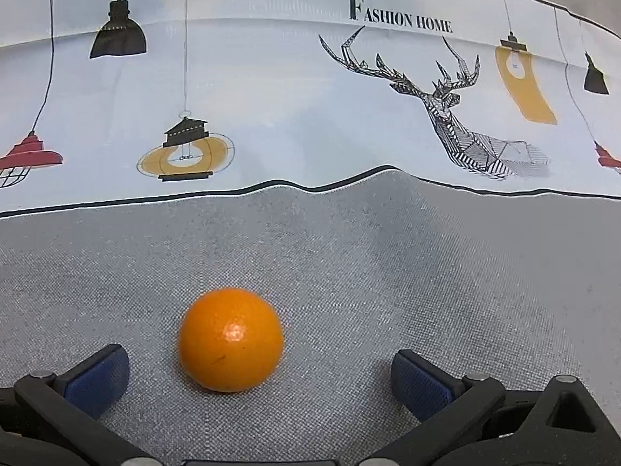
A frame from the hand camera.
### What width must the gripper clear to close on the lone orange?
Approximately 37 mm.

### How far does the camera sit from the lone orange?
Approximately 132 mm.

